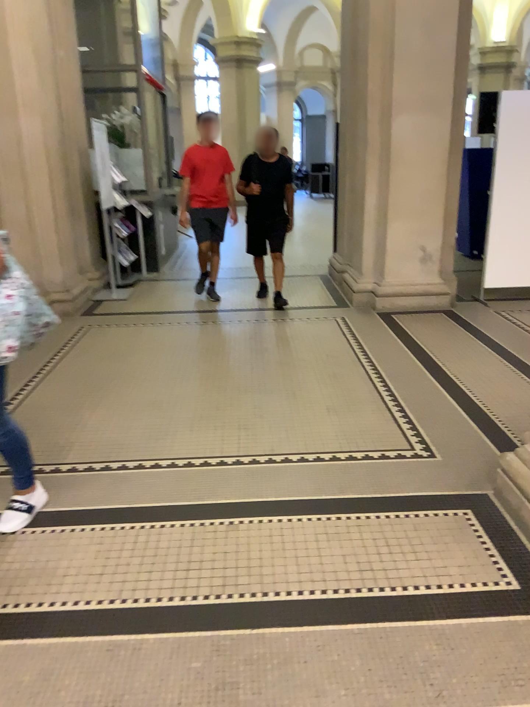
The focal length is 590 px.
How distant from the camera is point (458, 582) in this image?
80.2 inches

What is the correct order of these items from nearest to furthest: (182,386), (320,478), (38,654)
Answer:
(38,654)
(320,478)
(182,386)

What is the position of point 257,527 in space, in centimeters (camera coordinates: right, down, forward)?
(-3, 73, 238)

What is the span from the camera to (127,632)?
186cm

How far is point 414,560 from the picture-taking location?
7.07 feet

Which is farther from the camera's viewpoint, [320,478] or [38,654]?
[320,478]

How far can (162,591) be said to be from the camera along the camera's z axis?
2.03m

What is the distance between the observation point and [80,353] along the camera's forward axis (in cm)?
459

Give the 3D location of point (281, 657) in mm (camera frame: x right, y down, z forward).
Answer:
(53, 928, 1756)

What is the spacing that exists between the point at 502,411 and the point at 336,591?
1.78 m

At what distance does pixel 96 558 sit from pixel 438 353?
2.97m

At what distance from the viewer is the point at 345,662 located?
5.70 ft

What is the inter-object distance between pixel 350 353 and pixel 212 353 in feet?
3.41

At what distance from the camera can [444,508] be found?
2.48m

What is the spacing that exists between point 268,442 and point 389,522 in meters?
0.88

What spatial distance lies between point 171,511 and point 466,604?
121 cm

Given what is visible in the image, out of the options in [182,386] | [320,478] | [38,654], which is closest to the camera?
[38,654]

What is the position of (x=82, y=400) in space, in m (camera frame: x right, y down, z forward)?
(-1.13, 0.34, 3.68)

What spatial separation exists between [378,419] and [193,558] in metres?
1.49

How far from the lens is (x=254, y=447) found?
9.99 feet

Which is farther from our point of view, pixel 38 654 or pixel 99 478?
pixel 99 478

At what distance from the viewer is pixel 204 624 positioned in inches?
73.8
